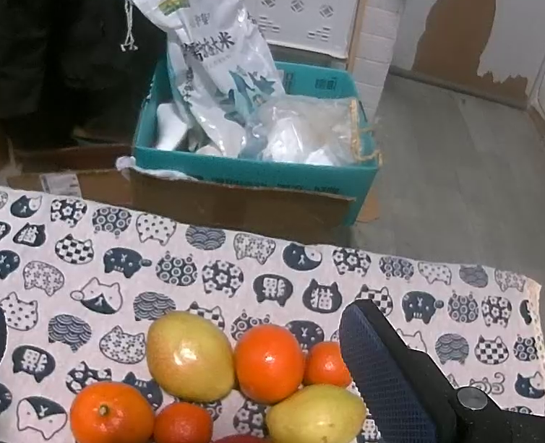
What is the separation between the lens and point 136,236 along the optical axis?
446 mm

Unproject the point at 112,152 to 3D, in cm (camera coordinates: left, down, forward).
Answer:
(32.9, -14.2, 87.3)

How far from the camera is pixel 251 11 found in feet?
2.475

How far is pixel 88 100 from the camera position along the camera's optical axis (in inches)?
29.53

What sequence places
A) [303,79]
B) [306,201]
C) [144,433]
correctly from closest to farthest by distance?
1. [144,433]
2. [306,201]
3. [303,79]

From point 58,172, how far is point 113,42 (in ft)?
0.967

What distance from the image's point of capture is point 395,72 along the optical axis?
1.673 metres

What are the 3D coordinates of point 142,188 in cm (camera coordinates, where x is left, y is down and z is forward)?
(19.0, -4.8, 63.2)

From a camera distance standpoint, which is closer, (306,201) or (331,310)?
(331,310)

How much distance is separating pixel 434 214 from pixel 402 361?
44.61 inches

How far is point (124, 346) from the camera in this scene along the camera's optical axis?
37.9 centimetres

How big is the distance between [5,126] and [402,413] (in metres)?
1.078

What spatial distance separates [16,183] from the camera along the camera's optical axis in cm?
76.0

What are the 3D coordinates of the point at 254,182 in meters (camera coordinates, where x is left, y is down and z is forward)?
(0.025, -0.055, 0.625)

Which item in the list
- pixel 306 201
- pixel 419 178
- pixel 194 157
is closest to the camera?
pixel 194 157

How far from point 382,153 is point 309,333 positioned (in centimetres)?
97.0

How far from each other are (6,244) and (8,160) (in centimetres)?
72.1

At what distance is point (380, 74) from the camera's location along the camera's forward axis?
1192mm

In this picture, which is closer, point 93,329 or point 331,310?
point 93,329

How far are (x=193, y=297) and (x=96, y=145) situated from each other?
2.125 ft

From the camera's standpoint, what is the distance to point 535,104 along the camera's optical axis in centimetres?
164.4

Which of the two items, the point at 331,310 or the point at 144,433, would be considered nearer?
the point at 144,433

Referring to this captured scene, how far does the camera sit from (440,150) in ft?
4.463
